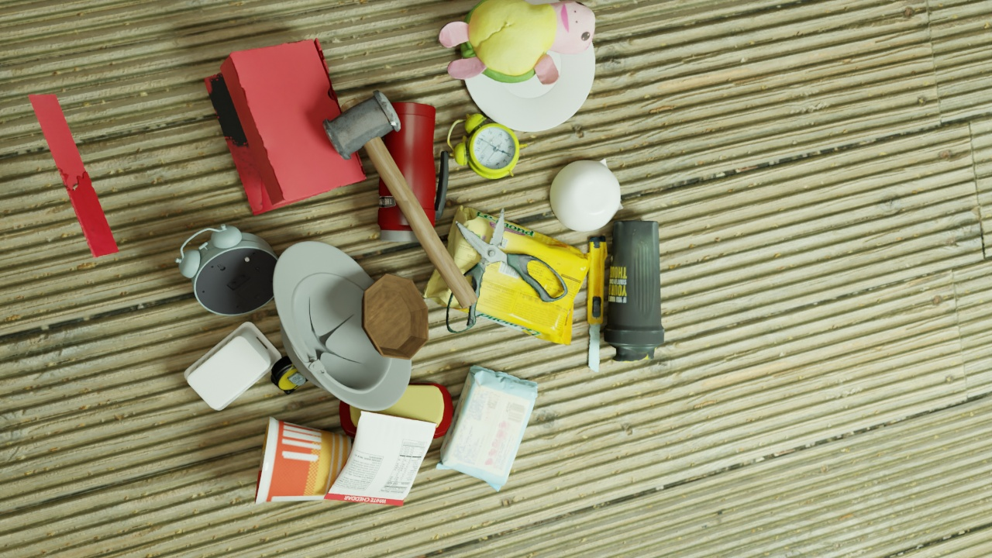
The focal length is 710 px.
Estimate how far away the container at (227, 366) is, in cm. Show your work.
Opposite edges: (197, 394), (266, 337)
Actual span across the view ≈ 13.3 cm
Apparent span = √((266 − 197)² + (394 − 337)²) = 89 px
Distance from the camera = focal length × actual span ÷ apparent span = 710 × 13.3 ÷ 89 = 106.1 cm
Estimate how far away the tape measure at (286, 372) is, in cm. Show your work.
Opposite edges: (275, 362), (296, 389)
Actual span across the view ≈ 5.1 cm
Apparent span = √((296 − 275)² + (389 − 362)²) = 34 px
Distance from the camera = focal length × actual span ÷ apparent span = 710 × 5.1 ÷ 34 = 106.5 cm
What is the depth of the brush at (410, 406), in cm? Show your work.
Opposite edges: (338, 408), (454, 410)
Actual span across the view ≈ 17.8 cm
Apparent span = √((454 − 338)² + (410 − 408)²) = 116 px
Distance from the camera = focal length × actual span ÷ apparent span = 710 × 17.8 ÷ 116 = 108.9 cm
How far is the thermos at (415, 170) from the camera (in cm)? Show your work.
Opposite edges: (409, 102), (408, 242)
Actual span across the view ≈ 20.9 cm
Apparent span = √((409 − 408)² + (242 − 102)²) = 140 px
Distance from the camera = focal length × actual span ÷ apparent span = 710 × 20.9 ÷ 140 = 106.0 cm
